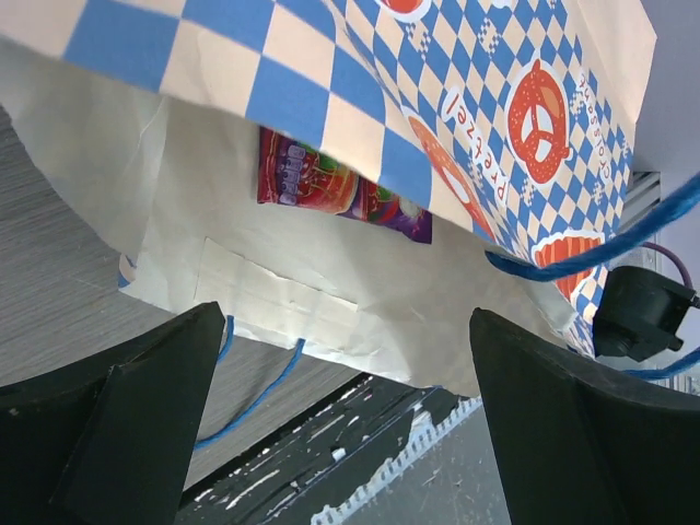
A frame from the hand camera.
**Question:** Who's closer to the camera, the paper bag at x=438, y=109 or pixel x=374, y=322?
**Answer:** The paper bag at x=438, y=109.

**Question:** Check whether the distance from the camera to pixel x=595, y=420 is below 10 cm. Write 1 for yes and 0 for no.
**Answer:** 1

**Question:** how far between pixel x=595, y=420 and the paper bag at x=438, y=109
A rough figure will do.
**Answer:** ~9 cm.

**Question:** Verify: pixel x=136, y=410 has smaller depth from the camera than pixel x=8, y=153. Write 1 for yes and 0 for no.
**Answer:** 1

**Question:** distance from camera to pixel x=560, y=163? A rough figure will do.
**Answer:** ~20 cm.

**Question:** which is deeper pixel x=434, y=241 or pixel x=625, y=135
**Answer:** Pixel x=434, y=241.

